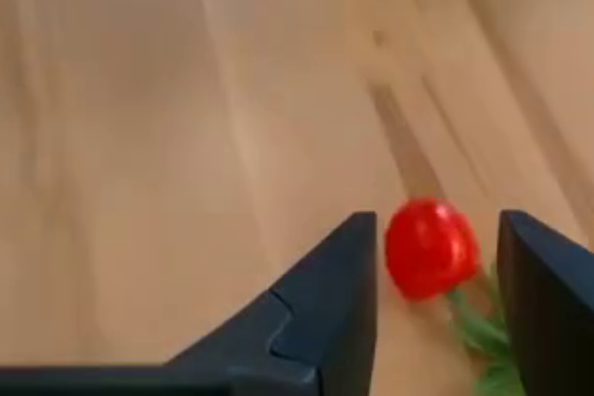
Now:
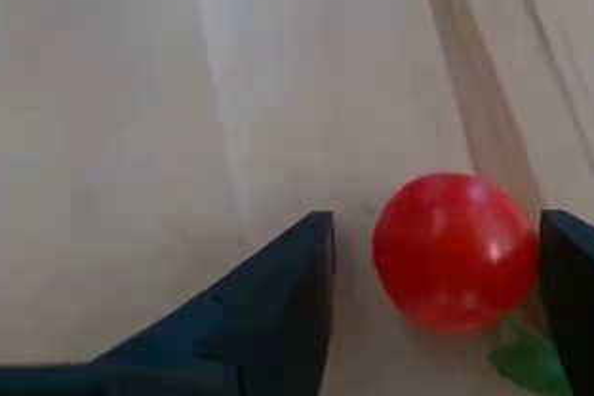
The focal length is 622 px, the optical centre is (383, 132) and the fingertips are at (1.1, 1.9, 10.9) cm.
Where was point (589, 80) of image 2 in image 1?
[480, 148]
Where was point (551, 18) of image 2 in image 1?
[452, 111]
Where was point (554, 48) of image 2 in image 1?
[457, 131]
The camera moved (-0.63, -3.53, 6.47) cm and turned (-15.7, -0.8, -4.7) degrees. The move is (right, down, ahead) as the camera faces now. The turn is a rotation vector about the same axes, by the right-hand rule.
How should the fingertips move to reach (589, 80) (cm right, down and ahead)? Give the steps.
In image 1: (480, 148)
Lens distortion: small
With the camera's turn undone = (480, 148) rotated by (15.7, 0.8, 4.7) degrees = (497, -17)
Disparity in y = -17 - 80 = -97 px
Pixels from centre = -17 - 132 = -149 px
Depth = (focal length * move down - pixels from centre * move ahead) / disparity = (622 * (-3.53) - (-149) * 6.47) / (-97) = (-2195.66 - (-964.03)) / (-97) = -1231.63 / (-97) = 12.7 cm
Right of the camera = (x - centre x) * depth / focal length = (589 - 383) * 12.7 / 622 = 4.2 cm
Down from the camera = (y - centre y) * depth / focal length = (80 - 132) * 12.7 / 622 = -1.1 cm
From the fingertips = (right, down, depth) - fingertips = (4.2, -1.1, 12.7) - (1.1, 1.9, 10.9) = (3.1, -3.0, 1.8) cm
Between the fingers? no
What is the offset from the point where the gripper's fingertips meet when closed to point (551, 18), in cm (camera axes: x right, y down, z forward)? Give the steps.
In image 1: (452, 111)
Lens distortion: small
With the camera's turn undone = (452, 111) rotated by (15.7, 0.8, 4.7) degrees = (473, -59)
Disparity in x = 473 - 551 = -78 px
Pixels from centre = 473 - 383 = 90 px
Depth = (focal length * move right - pixels from centre * move ahead) / disparity = (622 * (-0.63) - 90 * 6.47) / (-78) = (-391.86 - 582.3) / (-78) = -974.16 / (-78) = 12.5 cm
Right of the camera = (x - centre x) * depth / focal length = (551 - 383) * 12.5 / 622 = 3.4 cm
Down from the camera = (y - centre y) * depth / focal length = (18 - 132) * 12.5 / 622 = -2.3 cm
From the fingertips = (right, down, depth) - fingertips = (3.4, -2.3, 12.5) - (1.1, 1.9, 10.9) = (2.3, -4.2, 1.6) cm
Between the fingers? no
